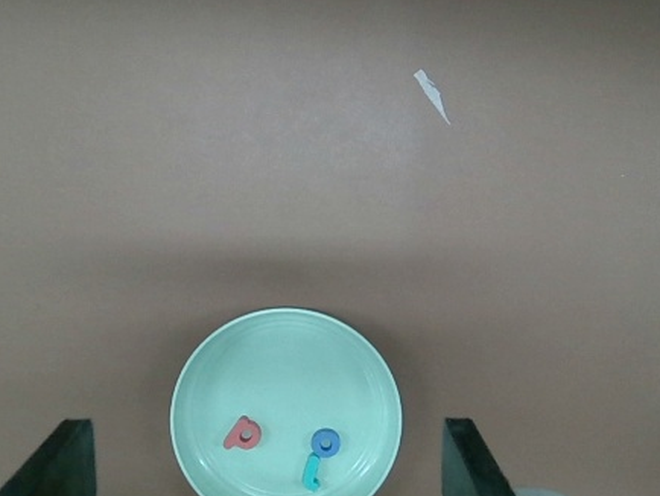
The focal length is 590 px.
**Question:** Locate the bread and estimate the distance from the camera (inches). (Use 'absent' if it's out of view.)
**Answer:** absent

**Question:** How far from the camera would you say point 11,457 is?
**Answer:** 20.9 inches

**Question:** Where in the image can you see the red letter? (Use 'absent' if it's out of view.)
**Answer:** 245,432

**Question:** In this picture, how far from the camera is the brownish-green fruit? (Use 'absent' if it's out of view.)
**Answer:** absent

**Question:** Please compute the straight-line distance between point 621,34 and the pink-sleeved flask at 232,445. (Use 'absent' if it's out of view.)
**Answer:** absent

